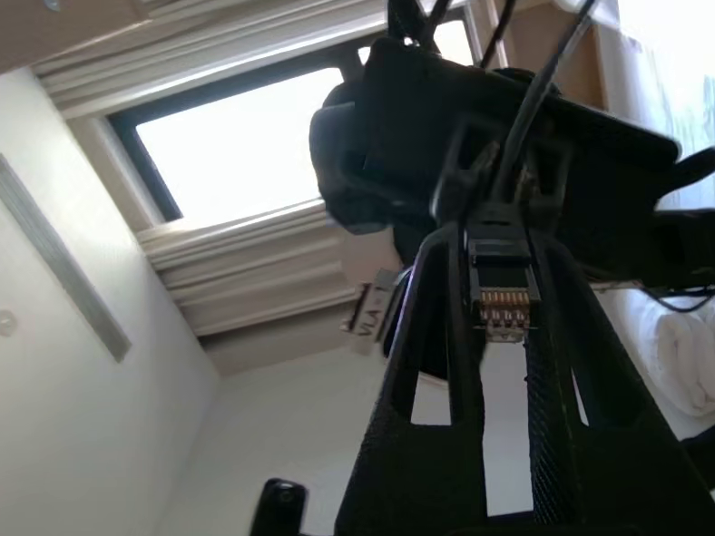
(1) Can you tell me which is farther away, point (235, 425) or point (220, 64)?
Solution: Point (235, 425)
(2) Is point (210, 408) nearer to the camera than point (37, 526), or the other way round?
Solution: Point (37, 526)
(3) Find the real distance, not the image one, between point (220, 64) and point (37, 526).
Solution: 2.02 m
